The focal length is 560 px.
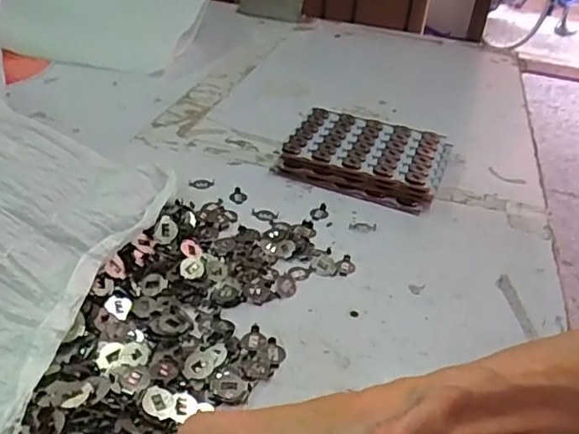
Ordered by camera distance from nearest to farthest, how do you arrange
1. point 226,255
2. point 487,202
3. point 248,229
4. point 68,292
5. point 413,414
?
point 413,414 < point 68,292 < point 226,255 < point 248,229 < point 487,202

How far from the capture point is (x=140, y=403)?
30.7 cm

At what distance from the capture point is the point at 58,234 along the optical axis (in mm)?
359

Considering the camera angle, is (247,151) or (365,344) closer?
(365,344)

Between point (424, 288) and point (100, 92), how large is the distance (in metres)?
0.48

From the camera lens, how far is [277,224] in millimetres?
471

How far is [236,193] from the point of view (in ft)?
1.66

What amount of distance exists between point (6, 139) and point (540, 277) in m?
0.40

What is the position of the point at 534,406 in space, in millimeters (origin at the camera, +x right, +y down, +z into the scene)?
(117, 91, 264)

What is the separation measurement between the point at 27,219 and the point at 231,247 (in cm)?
14.4

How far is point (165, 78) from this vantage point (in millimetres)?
728

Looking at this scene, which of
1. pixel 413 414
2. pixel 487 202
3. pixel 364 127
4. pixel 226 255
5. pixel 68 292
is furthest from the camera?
pixel 364 127

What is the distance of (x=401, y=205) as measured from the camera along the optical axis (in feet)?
1.65

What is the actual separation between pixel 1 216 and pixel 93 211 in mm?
59

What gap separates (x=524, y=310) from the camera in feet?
1.32

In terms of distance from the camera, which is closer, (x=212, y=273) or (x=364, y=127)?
(x=212, y=273)

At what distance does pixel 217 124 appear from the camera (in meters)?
0.63

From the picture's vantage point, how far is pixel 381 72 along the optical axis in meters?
1.00

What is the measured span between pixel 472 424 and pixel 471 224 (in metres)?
0.27

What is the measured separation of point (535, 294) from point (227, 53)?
0.57 m

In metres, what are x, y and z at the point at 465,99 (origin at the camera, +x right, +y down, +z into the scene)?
(0.326, -0.217, 1.026)

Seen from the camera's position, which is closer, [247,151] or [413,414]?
[413,414]

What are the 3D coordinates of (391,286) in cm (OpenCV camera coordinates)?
(7.6, 5.2, 41.4)
